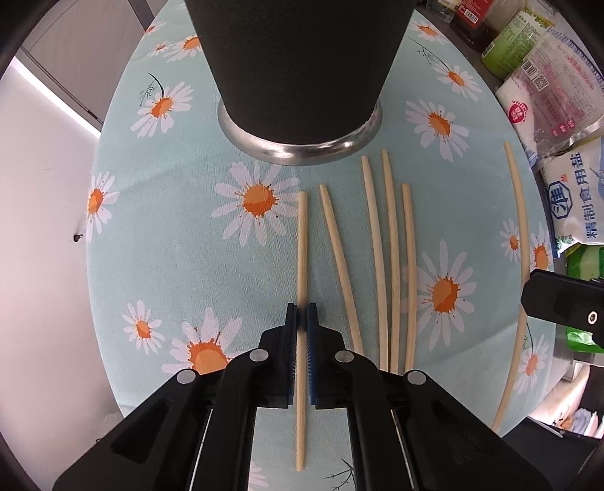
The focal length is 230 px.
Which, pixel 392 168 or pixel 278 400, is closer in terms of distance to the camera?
pixel 278 400

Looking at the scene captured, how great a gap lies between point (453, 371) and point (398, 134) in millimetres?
175

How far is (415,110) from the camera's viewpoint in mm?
146

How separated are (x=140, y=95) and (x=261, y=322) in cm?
23.8

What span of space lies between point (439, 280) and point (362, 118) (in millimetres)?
113

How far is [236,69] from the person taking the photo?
0.245 ft

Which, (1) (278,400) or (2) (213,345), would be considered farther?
(2) (213,345)

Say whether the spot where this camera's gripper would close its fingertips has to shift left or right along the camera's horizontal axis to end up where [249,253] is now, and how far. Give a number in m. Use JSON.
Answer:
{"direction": "left", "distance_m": 0.031}

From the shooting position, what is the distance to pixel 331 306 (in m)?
0.130

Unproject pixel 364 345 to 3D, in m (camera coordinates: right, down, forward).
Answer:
(0.036, 0.055, 0.127)

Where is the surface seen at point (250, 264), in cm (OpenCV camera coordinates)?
(-3.0, 0.7, 13.1)

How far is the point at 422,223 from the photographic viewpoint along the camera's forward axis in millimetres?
136

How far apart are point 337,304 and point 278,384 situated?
2.64 inches

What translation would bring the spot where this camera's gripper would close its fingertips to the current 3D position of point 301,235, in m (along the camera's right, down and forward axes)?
(-0.001, -0.044, 0.003)

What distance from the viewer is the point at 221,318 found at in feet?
0.419

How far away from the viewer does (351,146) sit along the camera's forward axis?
0.449 ft

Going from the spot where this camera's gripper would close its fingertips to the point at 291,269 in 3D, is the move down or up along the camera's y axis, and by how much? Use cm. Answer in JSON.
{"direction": "up", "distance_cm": 2.5}

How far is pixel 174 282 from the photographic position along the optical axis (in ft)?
0.425

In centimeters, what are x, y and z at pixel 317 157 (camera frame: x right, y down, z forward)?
(0.8, -5.9, 13.6)

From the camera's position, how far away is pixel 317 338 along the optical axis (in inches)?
3.73

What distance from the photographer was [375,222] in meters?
0.132

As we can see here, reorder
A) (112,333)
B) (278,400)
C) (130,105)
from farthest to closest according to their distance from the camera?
(130,105) > (112,333) > (278,400)

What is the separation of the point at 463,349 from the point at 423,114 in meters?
0.181

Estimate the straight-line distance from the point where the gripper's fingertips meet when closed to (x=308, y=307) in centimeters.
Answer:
1.3

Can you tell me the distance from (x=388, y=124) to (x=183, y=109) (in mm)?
160

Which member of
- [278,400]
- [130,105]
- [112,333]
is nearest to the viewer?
[278,400]
